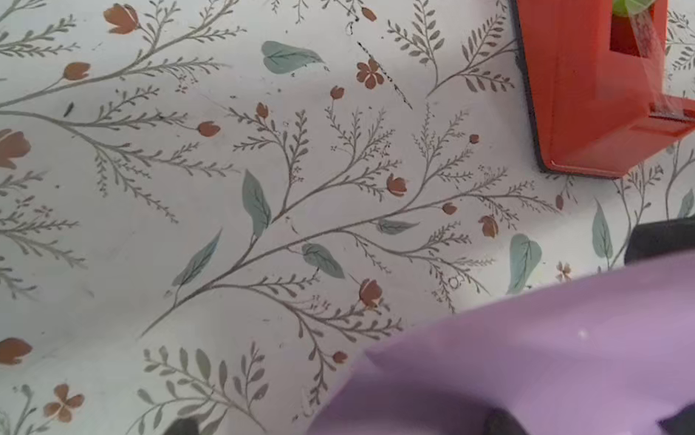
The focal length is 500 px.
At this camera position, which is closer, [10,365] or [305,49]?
[10,365]

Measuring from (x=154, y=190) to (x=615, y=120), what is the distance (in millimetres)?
217

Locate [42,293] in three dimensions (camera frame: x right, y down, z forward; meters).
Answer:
(-0.115, 0.026, 0.194)

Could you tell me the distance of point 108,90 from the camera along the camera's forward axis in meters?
0.216

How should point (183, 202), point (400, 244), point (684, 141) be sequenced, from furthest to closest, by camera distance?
point (684, 141), point (400, 244), point (183, 202)

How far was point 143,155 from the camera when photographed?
215 millimetres

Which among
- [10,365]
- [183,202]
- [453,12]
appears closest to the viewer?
[10,365]

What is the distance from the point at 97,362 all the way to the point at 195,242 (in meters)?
0.054

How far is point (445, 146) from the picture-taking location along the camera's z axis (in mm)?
260

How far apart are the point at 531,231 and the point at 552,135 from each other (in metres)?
0.050

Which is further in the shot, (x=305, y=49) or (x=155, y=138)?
(x=305, y=49)

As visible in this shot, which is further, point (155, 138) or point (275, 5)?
point (275, 5)

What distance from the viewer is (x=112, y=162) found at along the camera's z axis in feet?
0.690

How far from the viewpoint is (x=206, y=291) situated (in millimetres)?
210

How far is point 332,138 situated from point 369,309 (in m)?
0.078

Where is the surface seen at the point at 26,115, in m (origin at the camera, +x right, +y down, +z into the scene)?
(-0.132, -0.040, 0.204)

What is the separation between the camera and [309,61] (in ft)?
0.815

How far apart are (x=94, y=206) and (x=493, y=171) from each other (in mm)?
192

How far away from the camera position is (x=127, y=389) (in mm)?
195

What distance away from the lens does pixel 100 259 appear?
202mm

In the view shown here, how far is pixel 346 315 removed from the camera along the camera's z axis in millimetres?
225

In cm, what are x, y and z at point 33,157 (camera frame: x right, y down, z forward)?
(-12.7, -2.4, 20.2)

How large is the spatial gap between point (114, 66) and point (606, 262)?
26.5cm
